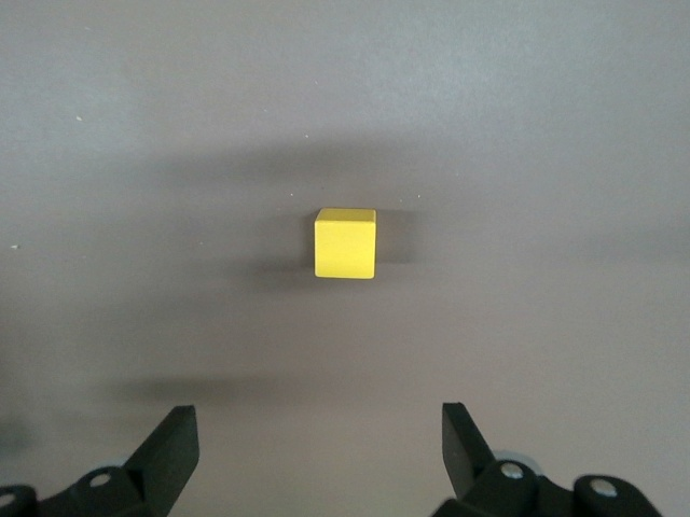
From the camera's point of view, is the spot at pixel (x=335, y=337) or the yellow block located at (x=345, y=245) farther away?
the spot at pixel (x=335, y=337)
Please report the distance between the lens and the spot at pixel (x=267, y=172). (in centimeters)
37.6 cm
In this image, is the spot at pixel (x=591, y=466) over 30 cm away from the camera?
yes
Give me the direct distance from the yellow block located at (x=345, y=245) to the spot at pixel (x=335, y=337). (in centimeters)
11.8 cm
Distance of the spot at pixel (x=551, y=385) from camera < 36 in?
yes
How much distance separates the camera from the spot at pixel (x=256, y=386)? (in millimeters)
453 mm
